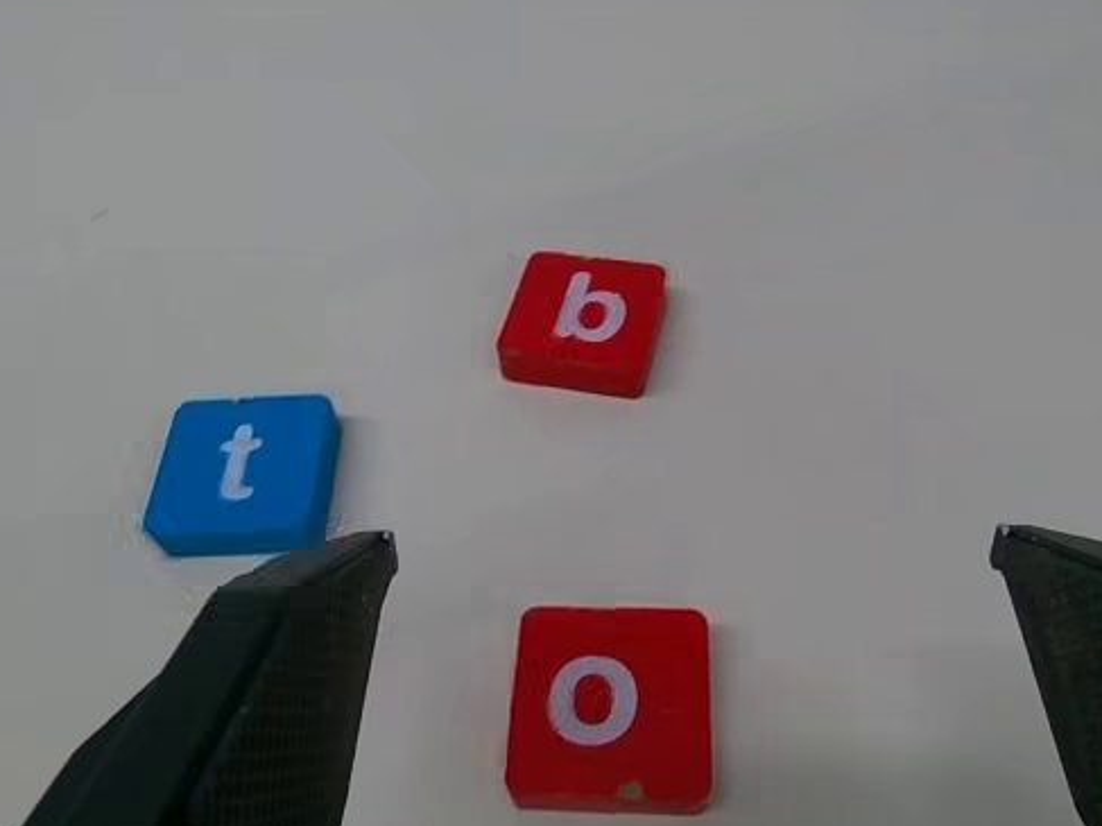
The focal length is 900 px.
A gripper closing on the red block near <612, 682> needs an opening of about 1.3in.
